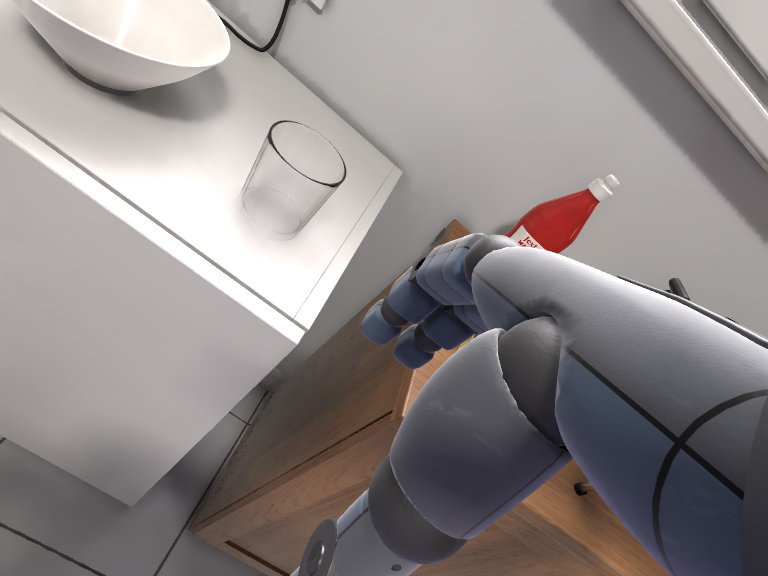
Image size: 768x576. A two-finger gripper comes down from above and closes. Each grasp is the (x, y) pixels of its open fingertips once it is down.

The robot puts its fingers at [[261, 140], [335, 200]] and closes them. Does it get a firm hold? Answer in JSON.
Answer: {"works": true}

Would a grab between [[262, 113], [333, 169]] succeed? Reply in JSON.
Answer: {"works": false, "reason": "slips"}

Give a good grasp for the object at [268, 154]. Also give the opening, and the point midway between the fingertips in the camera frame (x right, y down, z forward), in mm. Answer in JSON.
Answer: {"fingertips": [[253, 145], [334, 201]], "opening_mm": 90, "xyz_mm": [-86, -110, 394]}

